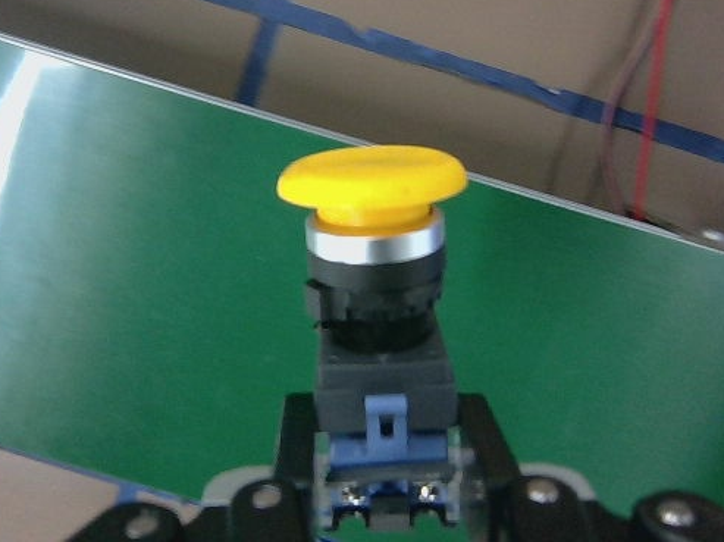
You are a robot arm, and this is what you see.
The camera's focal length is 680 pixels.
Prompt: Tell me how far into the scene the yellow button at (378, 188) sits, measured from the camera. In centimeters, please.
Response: 13.2 cm

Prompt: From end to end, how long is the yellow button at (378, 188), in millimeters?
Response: 38 mm

